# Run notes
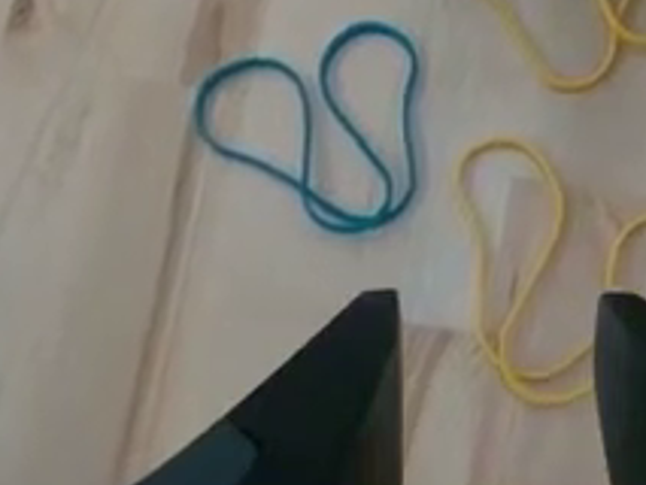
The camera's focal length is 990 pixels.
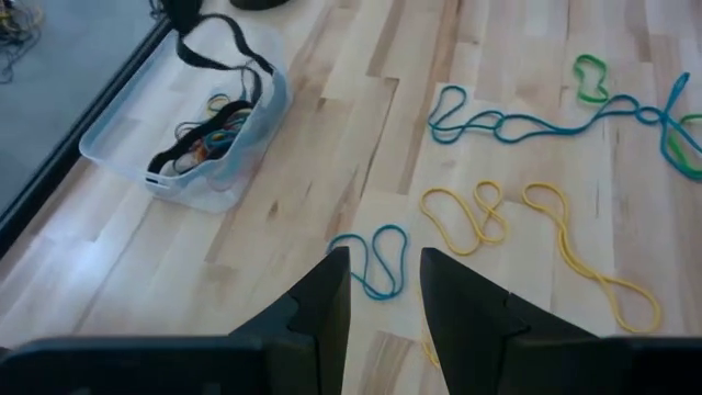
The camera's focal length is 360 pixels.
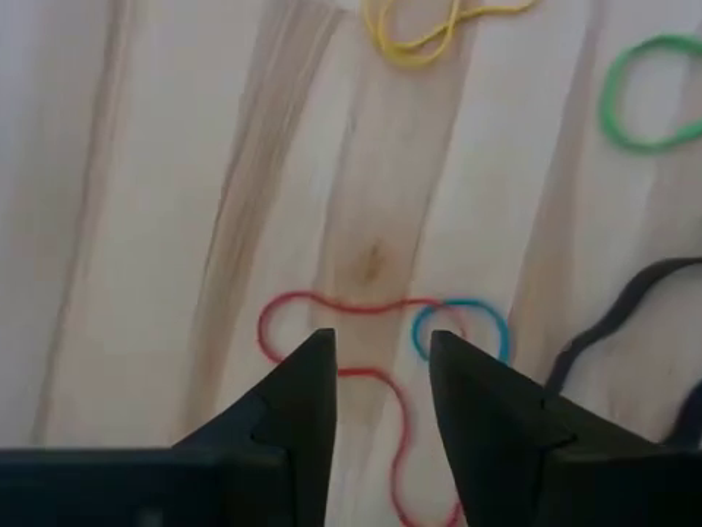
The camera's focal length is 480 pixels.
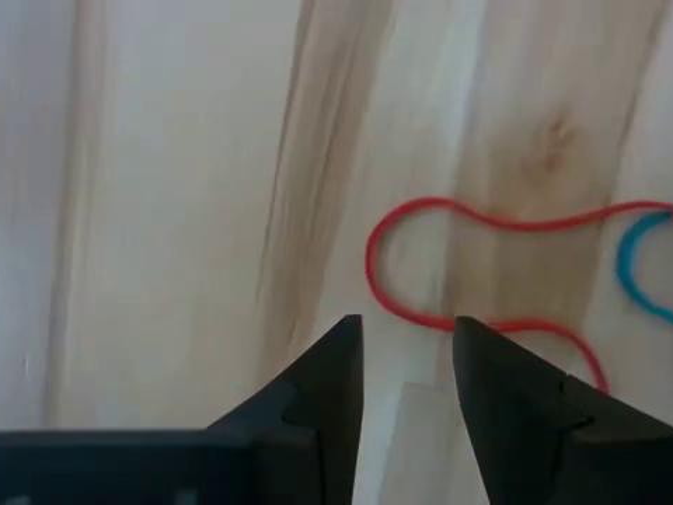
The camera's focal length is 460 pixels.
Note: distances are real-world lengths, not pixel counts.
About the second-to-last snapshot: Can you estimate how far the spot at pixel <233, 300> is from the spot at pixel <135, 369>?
51 millimeters

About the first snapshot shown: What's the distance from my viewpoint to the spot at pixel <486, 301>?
286 millimeters

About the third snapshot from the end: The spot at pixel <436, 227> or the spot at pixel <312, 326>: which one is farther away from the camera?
The spot at pixel <436, 227>

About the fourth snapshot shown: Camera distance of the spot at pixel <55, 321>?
131 millimeters

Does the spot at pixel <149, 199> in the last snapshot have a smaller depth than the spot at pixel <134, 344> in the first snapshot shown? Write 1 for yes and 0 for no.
1

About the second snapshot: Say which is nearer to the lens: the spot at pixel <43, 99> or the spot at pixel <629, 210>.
The spot at pixel <629, 210>

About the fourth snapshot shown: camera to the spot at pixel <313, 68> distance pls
111 millimeters

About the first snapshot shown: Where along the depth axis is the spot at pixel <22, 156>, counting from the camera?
322 millimeters

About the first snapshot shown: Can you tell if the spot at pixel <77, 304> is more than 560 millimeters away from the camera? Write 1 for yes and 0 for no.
0

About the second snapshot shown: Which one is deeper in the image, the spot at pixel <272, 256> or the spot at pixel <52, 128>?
The spot at pixel <52, 128>

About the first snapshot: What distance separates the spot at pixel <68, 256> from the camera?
311 millimeters

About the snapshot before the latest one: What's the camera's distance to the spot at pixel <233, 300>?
197 millimeters

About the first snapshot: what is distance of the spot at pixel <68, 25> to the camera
332 millimeters

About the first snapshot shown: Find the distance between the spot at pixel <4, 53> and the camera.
333 millimeters

